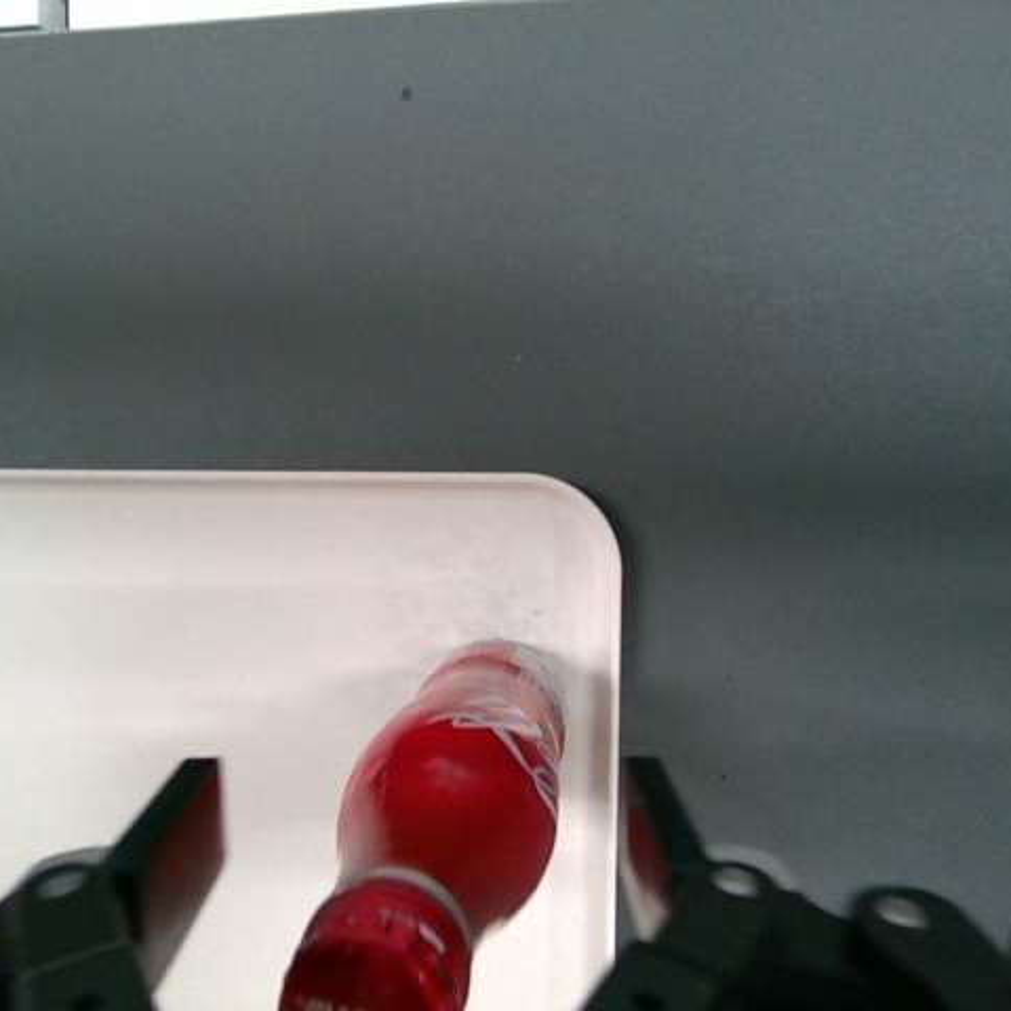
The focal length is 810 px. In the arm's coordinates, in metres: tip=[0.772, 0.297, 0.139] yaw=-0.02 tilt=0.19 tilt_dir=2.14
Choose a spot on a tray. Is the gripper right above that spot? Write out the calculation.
Tray: pixel (11, 643)
Where the gripper would land: (435, 744)
Offset right in the picture ~ -0.191 m
Offset up in the picture ~ 0.008 m
Picture right, in the arm's axes = (cos(yaw), sin(yaw)) = (cos(-0.02), sin(-0.02)) = (1.000, -0.020)
Picture up, in the arm's axes = (-sin(yaw), cos(yaw)) = (0.020, 1.000)
Move = offset right * picture right + offset up * picture up = -0.191 * (1.000, -0.020) + 0.008 * (0.020, 1.000) = (-0.191, 0.012) m
Target = tip + move = (0.772, 0.297) + (-0.191, 0.012) = (0.581, 0.309) m
Distance to move = sqrt((-0.191)**2 + 0.012**2) = 0.191 m
Lined up (within 0.02 m)? 0.191 >= 0.02, so no
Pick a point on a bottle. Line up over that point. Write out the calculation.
Bottle: pixel (445, 830)
Where the gripper would land: (435, 744)
Offset right in the picture ~ 0.004 m
Offset up in the picture ~ -0.014 m
Picture right, in the arm's axes = (cos(yaw), sin(yaw)) = (cos(-0.02), sin(-0.02)) = (1.000, -0.020)
Picture up, in the arm's axes = (-sin(yaw), cos(yaw)) = (0.020, 1.000)
Move = offset right * picture right + offset up * picture up = 0.004 * (1.000, -0.020) + (-0.014) * (0.020, 1.000) = (0.004, -0.014) m
Target = tip + move = (0.772, 0.297) + (0.004, -0.014) = (0.776, 0.283) m
Distance to move = sqrt(0.004**2 + (-0.014)**2) = 0.015 m
Lined up already (within 0.02 m)? 0.015 < 0.02, so yes
